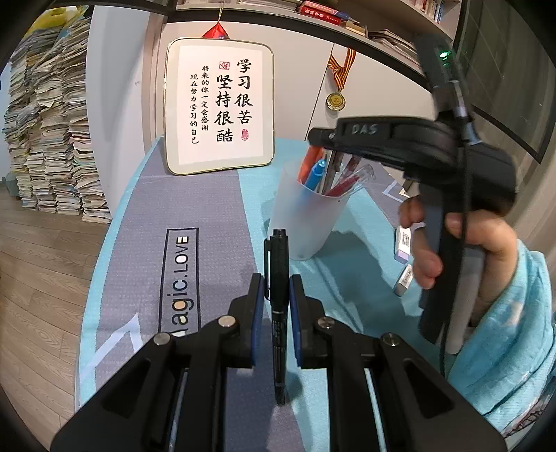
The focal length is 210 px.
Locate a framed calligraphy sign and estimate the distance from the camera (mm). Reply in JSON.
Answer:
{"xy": [219, 107], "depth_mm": 297}

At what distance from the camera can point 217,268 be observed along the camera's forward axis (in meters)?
0.211

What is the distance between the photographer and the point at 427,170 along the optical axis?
4.03 inches

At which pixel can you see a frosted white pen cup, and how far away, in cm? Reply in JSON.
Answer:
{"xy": [306, 215], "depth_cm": 19.7}

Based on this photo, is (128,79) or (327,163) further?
(128,79)

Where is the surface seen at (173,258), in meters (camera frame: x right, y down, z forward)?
(-0.111, 0.033, 0.205)

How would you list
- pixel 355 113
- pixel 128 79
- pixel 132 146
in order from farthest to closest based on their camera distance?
pixel 355 113
pixel 132 146
pixel 128 79

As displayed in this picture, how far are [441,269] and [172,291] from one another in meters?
0.220

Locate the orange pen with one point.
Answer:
[308, 163]

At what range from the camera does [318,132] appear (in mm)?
183

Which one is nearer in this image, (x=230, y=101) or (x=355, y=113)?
(x=230, y=101)

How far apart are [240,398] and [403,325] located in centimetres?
19.5

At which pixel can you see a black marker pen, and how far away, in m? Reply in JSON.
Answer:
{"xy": [278, 274], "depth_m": 0.113}

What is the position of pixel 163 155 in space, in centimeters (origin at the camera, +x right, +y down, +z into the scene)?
(-21.3, -13.1, 33.7)

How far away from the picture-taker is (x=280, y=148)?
0.454 m

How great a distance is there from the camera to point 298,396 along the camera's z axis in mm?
135

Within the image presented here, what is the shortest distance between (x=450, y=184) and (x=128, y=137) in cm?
76.2

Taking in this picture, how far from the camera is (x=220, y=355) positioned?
6.0cm

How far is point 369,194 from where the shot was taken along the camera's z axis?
39.8cm

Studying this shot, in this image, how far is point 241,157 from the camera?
347mm

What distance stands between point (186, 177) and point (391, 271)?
0.334 meters
